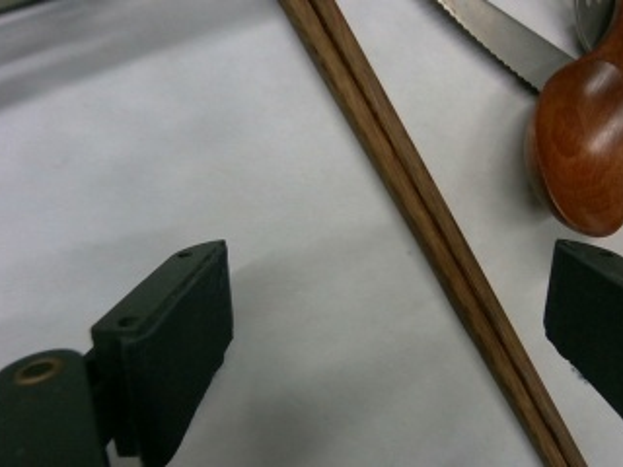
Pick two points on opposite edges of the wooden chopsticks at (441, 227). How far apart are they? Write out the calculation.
Physical size: about 1.2 cm
Endpoints: (420, 240), (454, 221)
Size in the image = sqrt((454 - 420)^2 + (240 - 221)^2) = 39 px
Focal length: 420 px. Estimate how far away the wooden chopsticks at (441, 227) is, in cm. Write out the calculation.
Depth = focal length * physical size / size in the image = 420 * 1.2 / 39 = 12.9 cm
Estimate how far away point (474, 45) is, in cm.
14.7
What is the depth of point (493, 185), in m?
0.139
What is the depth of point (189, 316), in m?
0.074
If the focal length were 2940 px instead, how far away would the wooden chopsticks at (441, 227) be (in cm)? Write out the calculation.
Depth = focal length * physical size / size in the image = 2940 * 1.2 / 39 = 90.5 cm
